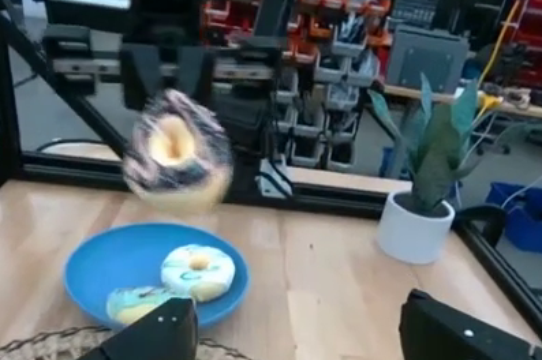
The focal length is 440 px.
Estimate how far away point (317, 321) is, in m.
0.487
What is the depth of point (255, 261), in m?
0.573
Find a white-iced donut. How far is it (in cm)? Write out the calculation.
Position in the image: (197, 272)
Edge pixels: (165, 258), (229, 283)
Span in pixels = √((229 - 165)² + (283 - 258)²) = 69 px
Real span ≈ 7.7 cm
Depth = focal length · real span / span in pixels = 440 · 7.7 / 69 = 49.1 cm
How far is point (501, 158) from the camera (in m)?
3.441
